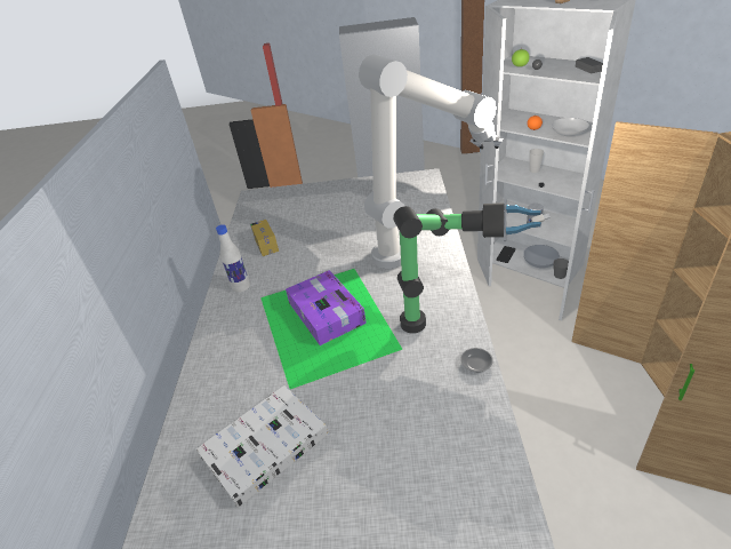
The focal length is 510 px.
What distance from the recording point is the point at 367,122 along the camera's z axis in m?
2.701

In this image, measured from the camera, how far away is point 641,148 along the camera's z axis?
5.695 ft

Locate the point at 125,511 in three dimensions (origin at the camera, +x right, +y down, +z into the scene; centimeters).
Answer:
(-61.8, 60.9, 131.0)

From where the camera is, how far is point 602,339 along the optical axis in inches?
90.16

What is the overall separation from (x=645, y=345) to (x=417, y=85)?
5.137ft

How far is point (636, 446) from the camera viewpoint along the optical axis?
6.425 feet

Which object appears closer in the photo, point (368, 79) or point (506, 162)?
point (368, 79)

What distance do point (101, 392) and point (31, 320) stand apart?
29.4 centimetres

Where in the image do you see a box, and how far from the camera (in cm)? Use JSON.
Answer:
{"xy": [326, 307], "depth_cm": 145.6}

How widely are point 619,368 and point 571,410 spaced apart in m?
0.332

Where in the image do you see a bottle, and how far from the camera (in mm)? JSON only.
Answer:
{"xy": [232, 261], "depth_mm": 1576}

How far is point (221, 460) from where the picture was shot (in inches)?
44.67

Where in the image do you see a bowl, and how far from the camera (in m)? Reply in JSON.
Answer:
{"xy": [476, 359], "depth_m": 1.318}

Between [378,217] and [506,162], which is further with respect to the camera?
[506,162]

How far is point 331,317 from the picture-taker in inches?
55.91

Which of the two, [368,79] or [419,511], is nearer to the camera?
[419,511]

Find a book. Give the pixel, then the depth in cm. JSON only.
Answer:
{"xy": [262, 444], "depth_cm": 115.5}

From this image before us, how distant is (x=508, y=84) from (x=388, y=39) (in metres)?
0.627

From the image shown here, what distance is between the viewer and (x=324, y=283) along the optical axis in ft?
5.060

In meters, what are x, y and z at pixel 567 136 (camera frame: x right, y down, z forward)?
(0.904, -0.617, 2.286)

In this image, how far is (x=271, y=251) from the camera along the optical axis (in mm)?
1794
